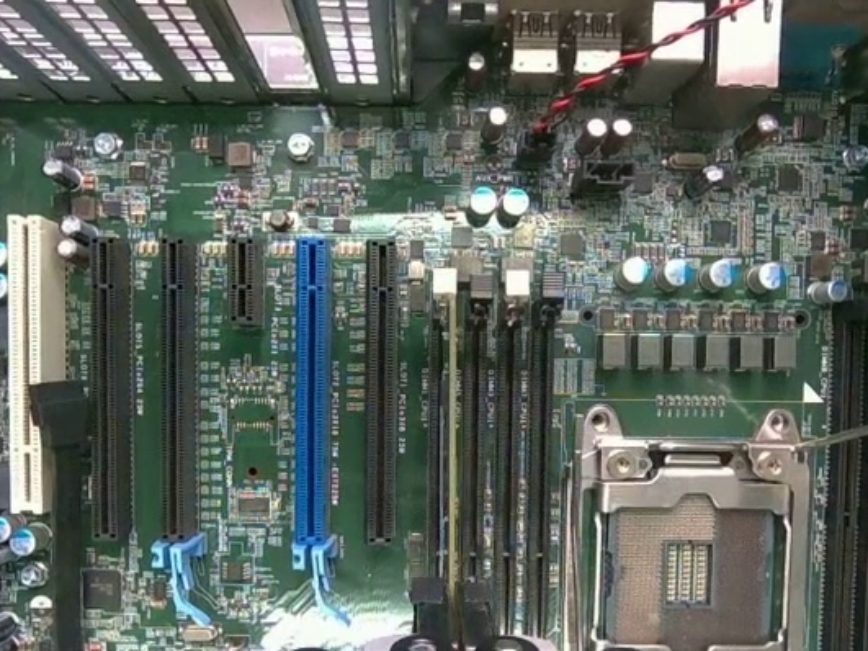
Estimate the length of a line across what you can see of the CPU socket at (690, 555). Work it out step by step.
True span ≈ 7.1 cm
Edge pixels: (584, 555), (809, 555)
Apparent span = 809 − 584 = 225 px
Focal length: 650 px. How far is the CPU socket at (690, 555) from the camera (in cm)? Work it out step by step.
Distance from the camera = focal length × true span / apparent span = 650 × 7.1 / 225 = 20.5 cm
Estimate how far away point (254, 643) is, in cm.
20.1
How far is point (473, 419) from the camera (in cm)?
19.7
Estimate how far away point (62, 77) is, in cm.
17.9
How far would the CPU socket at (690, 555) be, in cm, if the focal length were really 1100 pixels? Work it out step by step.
Distance from the camera = focal length × true span / apparent span = 1100 × 7.1 / 225 = 34.7 cm
